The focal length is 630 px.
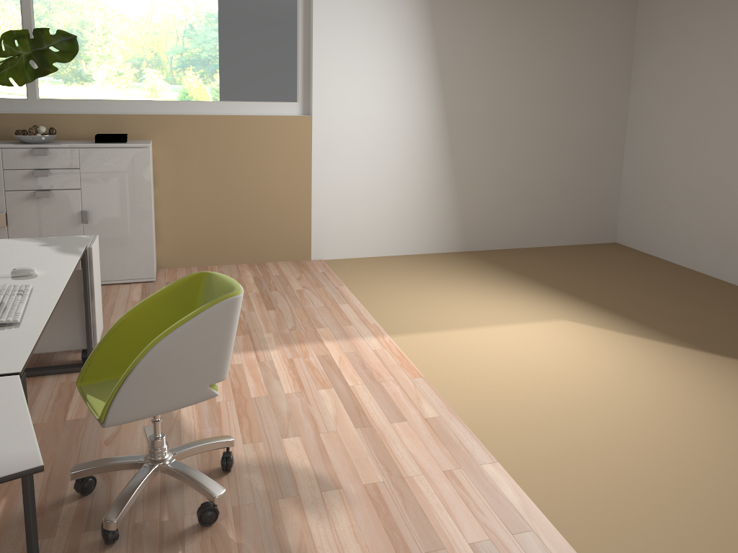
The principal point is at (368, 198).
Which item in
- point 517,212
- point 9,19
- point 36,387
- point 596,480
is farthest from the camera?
point 517,212

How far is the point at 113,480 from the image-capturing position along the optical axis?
251cm

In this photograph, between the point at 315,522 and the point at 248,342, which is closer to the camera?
the point at 315,522

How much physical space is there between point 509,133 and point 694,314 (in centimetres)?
236

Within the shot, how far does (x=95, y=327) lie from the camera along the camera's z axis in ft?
11.4

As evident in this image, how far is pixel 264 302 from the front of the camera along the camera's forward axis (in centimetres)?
462

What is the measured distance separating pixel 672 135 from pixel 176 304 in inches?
199

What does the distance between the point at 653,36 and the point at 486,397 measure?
14.5 ft

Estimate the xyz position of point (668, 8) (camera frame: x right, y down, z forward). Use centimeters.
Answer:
(280, -178, 594)

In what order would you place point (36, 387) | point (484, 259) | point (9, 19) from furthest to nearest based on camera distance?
point (484, 259) → point (9, 19) → point (36, 387)

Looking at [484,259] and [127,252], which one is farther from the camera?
[484,259]

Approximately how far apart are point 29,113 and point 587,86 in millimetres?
5021

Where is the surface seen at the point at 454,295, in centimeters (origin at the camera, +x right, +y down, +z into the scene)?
(66, 75, 488)

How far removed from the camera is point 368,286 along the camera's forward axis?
506cm

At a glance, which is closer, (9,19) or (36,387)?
(36,387)

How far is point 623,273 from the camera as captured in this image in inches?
219

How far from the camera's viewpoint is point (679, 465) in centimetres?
270

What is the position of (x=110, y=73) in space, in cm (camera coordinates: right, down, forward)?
(-208, -101, 511)

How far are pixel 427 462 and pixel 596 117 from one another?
4659 mm

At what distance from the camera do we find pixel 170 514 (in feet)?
7.61

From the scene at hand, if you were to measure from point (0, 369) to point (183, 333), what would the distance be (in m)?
0.55

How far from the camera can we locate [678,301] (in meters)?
4.86

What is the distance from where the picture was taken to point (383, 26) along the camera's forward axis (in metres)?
5.59
